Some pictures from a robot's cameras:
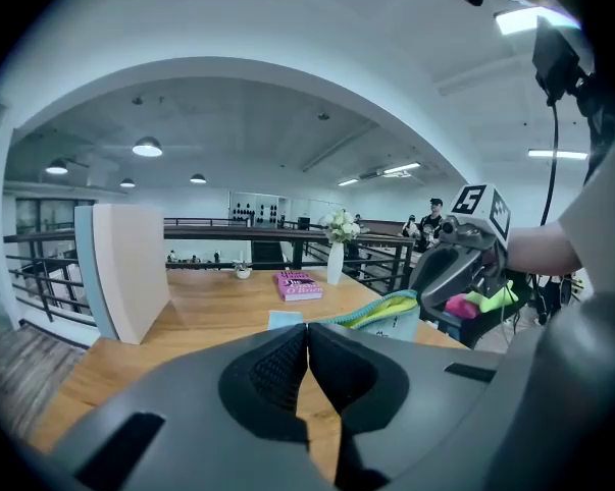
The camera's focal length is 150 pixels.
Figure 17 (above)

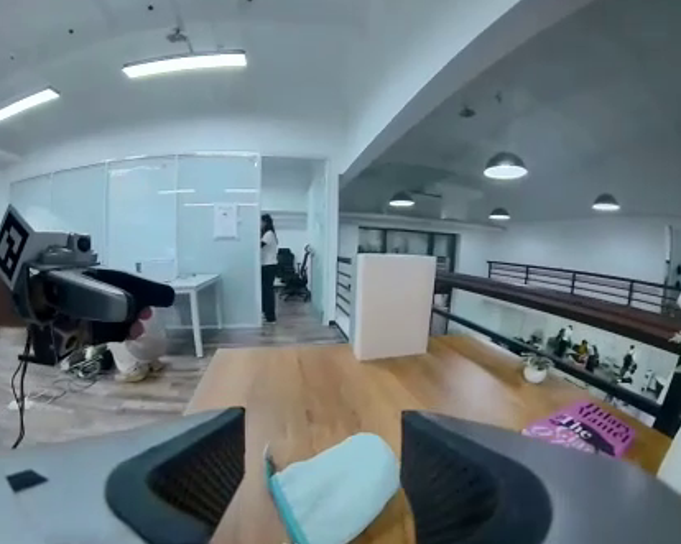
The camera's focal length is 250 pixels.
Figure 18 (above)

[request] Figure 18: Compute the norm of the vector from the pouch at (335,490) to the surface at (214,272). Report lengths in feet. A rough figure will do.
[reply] 10
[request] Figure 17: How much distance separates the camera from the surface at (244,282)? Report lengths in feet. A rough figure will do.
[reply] 2
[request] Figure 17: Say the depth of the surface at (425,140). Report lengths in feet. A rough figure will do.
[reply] 4
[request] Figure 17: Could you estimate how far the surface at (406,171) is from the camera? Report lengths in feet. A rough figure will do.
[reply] 12
